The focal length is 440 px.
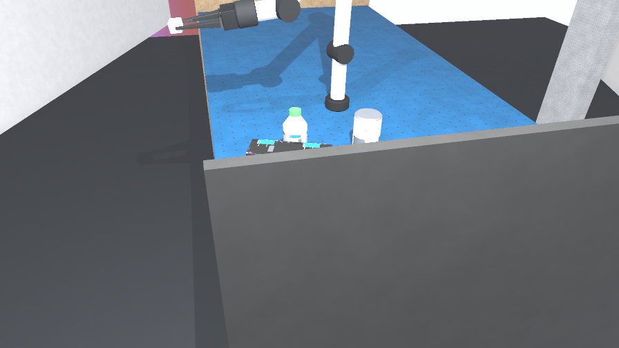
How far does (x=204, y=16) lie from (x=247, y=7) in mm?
116

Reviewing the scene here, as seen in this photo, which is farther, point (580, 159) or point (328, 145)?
point (328, 145)

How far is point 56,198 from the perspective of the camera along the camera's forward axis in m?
2.549

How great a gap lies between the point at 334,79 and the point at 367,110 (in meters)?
0.247

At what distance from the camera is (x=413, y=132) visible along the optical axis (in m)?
1.307

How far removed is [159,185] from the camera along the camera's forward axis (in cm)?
267.5

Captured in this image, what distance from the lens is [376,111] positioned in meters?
1.173

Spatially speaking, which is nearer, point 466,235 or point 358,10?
point 466,235

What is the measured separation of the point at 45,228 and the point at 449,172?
240.3cm

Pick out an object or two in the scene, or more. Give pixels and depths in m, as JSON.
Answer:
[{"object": "can", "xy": [367, 126], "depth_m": 1.141}, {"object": "cube", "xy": [175, 24], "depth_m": 1.053}]

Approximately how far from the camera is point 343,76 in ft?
4.484

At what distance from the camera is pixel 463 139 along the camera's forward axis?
0.533 metres

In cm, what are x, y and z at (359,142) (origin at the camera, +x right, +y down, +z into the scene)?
(13.5, -8.4, 117.6)

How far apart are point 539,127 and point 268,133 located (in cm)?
84.0

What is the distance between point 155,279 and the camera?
2048mm

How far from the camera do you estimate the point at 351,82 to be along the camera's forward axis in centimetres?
162.4

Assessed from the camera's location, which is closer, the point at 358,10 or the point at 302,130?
the point at 302,130

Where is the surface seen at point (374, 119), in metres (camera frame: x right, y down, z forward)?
(0.168, -0.141, 1.135)
